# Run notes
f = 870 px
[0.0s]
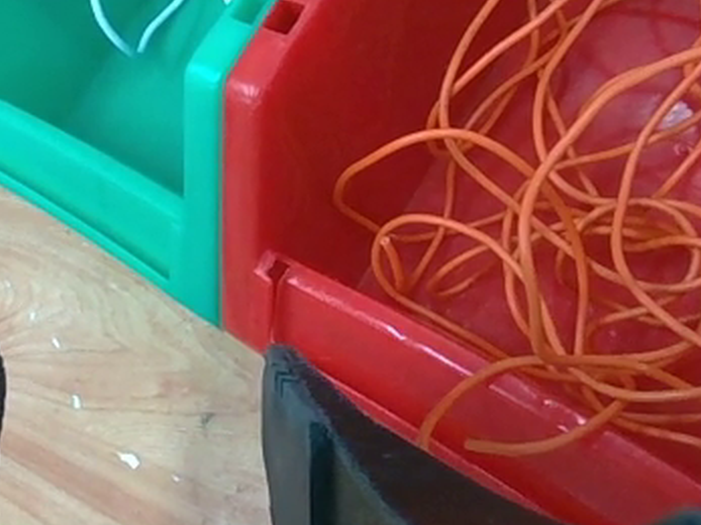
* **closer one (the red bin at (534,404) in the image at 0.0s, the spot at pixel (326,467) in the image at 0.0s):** the spot at pixel (326,467) in the image at 0.0s
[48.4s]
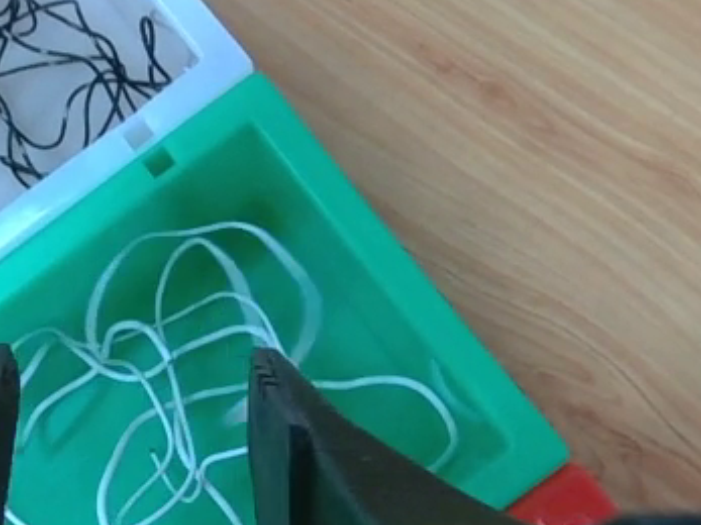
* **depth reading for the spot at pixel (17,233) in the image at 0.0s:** 27.4 centimetres
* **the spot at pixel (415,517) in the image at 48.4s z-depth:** 8.0 centimetres
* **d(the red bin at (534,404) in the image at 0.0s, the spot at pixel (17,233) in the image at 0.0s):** 18.6 centimetres
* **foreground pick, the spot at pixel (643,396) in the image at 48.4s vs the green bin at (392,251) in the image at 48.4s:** the green bin at (392,251) in the image at 48.4s
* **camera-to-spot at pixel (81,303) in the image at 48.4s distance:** 23.5 centimetres
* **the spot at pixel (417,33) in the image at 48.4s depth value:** 30.9 centimetres
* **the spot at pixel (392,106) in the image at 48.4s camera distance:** 30.5 centimetres
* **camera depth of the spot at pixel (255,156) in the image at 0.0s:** 16.4 centimetres
